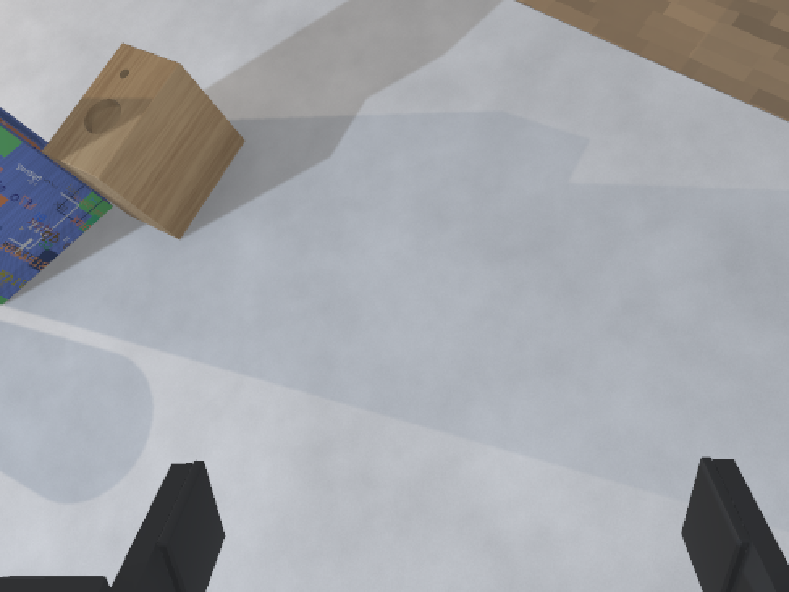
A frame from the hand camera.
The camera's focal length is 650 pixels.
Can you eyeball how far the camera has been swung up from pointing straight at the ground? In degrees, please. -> 26
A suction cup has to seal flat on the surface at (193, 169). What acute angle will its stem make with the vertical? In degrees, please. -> 90
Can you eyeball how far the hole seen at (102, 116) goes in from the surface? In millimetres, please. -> 6
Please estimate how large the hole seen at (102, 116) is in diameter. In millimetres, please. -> 23
